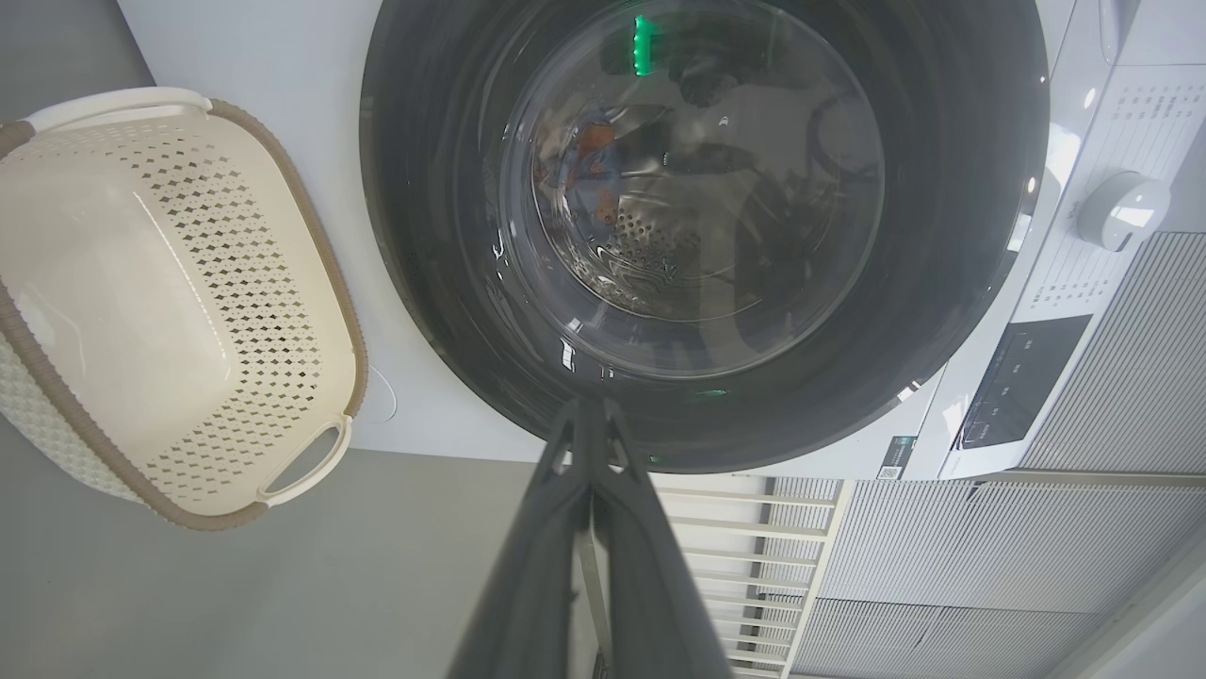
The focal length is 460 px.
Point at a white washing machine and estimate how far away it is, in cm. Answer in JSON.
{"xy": [588, 147], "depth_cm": 35.6}
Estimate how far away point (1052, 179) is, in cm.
30.1
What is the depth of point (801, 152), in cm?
33.2
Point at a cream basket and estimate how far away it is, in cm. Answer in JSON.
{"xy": [182, 347], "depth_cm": 42.0}
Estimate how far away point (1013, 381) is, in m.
0.39
